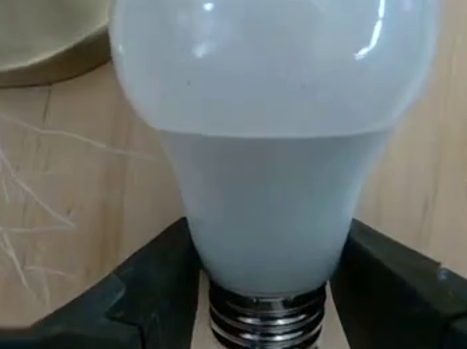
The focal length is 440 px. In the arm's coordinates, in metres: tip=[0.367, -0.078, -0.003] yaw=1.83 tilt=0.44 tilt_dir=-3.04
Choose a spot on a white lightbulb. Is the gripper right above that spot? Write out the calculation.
White lightbulb: at (270, 103)
Going straight down, the gripper lands at: (264, 244)
Offset right in the picture ~ -0.007 m
Offset up in the picture ~ 0.026 m
Picture right, in the arm's axes = (cos(yaw), sin(yaw)) = (cos(1.83), sin(1.83)) = (-0.256, 0.967)
Picture up, in the arm's axes = (-sin(yaw), cos(yaw)) = (-0.967, -0.256)
Move = offset right * picture right + offset up * picture up = -0.007 * (-0.256, 0.967) + 0.026 * (-0.967, -0.256) = (-0.023, -0.013) m
New position = tip + move = (0.367, -0.078) + (-0.023, -0.013) = (0.344, -0.091) m
Length of the move = sqrt((-0.023)**2 + (-0.013)**2) = 0.026 m
Lined up (within 0.02 m)? 0.026 >= 0.02, so no
